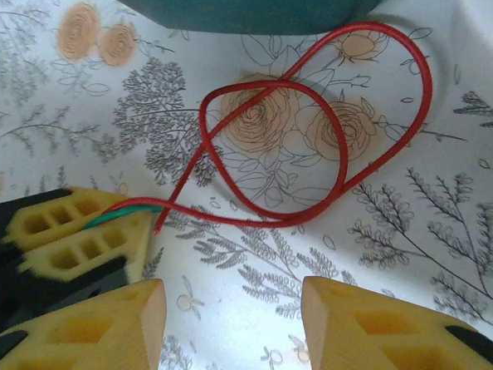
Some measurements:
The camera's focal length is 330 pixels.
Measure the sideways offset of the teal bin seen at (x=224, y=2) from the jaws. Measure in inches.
Left: 0.1 inches.
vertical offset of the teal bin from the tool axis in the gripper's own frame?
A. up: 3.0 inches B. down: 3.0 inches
A
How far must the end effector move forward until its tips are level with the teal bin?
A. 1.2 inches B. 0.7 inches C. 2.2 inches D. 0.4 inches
C
